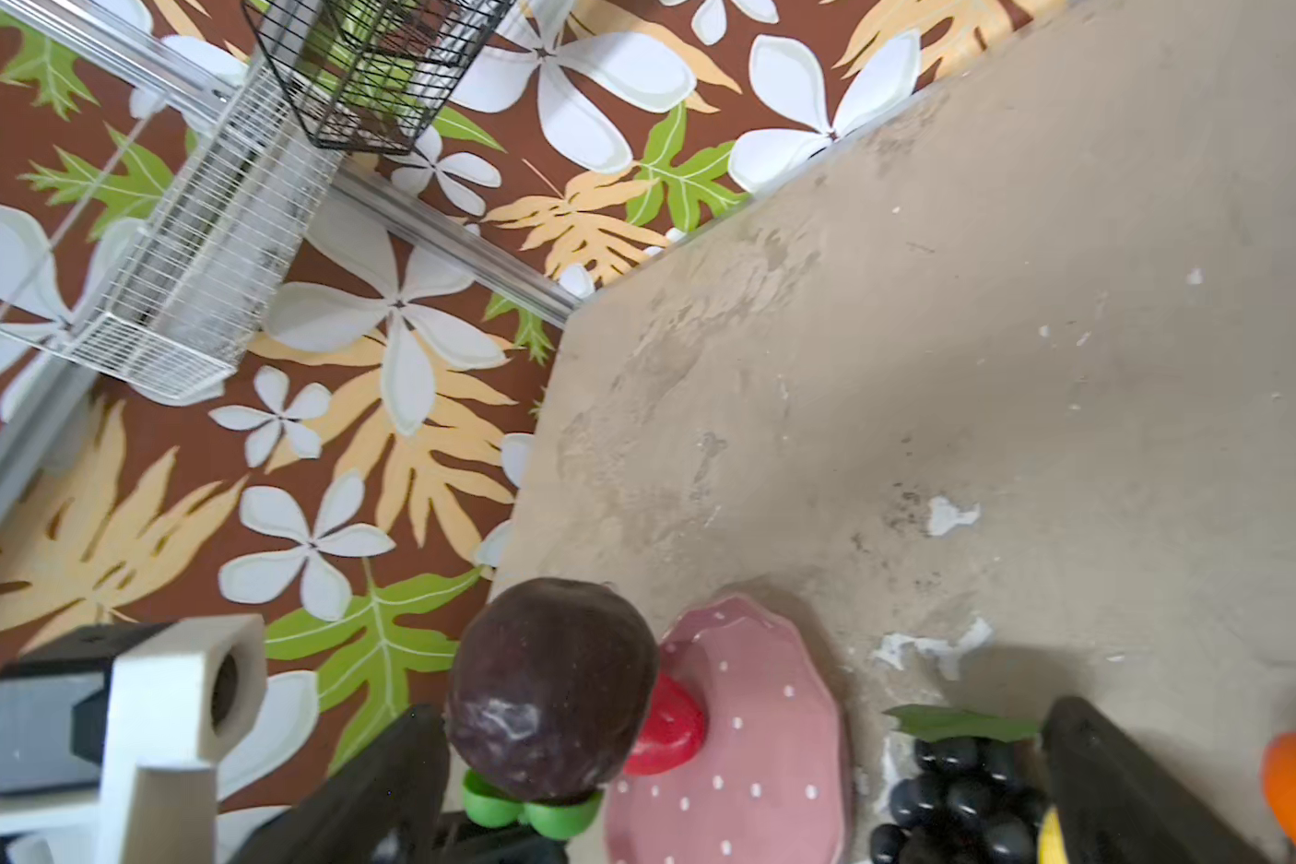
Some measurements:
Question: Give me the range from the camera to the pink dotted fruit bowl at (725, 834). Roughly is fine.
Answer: 36cm

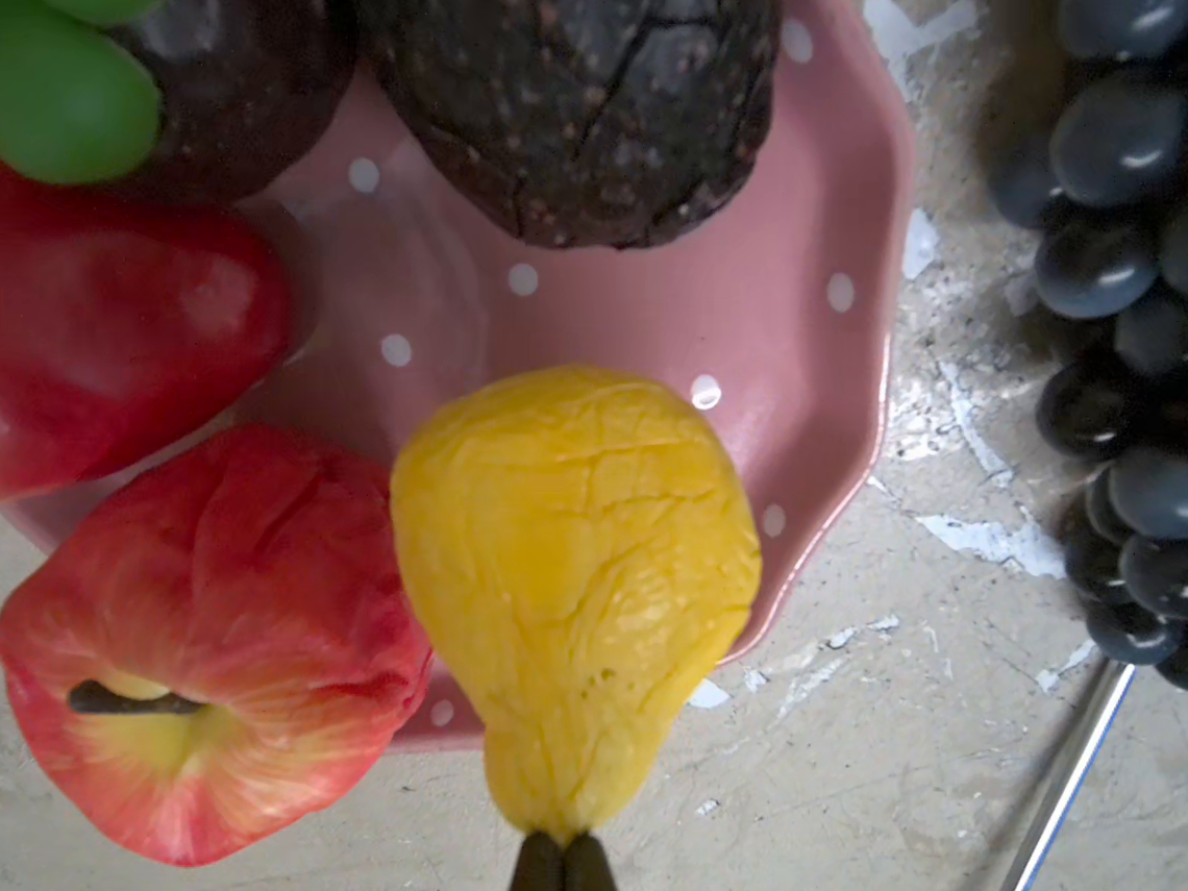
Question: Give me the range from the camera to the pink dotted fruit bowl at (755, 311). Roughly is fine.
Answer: 14cm

